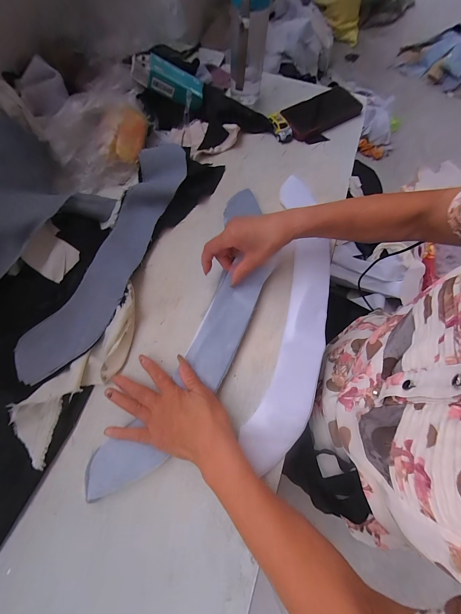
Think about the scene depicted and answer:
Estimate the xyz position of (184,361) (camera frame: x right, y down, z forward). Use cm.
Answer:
(-6.0, 7.2, 31.7)

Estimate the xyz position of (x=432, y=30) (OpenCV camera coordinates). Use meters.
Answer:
(1.166, -1.597, 1.398)

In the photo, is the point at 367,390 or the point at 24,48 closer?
the point at 367,390

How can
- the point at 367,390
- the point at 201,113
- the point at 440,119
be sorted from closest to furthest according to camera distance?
the point at 367,390
the point at 201,113
the point at 440,119

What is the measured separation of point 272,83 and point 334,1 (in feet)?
3.91

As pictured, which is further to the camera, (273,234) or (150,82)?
(150,82)

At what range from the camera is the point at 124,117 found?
40.7cm

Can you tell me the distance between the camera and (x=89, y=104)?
38.6 cm

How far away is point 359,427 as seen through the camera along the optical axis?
250 millimetres

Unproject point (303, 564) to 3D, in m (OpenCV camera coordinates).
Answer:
(0.064, 0.224, 0.211)

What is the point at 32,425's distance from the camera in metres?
0.31

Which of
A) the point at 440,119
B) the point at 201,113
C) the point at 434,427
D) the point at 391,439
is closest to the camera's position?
the point at 434,427

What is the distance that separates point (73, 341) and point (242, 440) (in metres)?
0.26

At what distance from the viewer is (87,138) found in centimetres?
40.1

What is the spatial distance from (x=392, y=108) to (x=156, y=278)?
4.321ft

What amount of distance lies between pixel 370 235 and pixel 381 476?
284 mm

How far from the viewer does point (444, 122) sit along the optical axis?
1.08 meters

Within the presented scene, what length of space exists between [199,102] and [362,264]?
2.029 ft

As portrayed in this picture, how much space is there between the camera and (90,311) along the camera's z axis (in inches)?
13.29

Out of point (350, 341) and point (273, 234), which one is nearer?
point (273, 234)

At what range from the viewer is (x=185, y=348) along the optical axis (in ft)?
1.15

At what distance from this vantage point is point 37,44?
1.387ft

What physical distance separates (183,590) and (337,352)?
1.163 ft
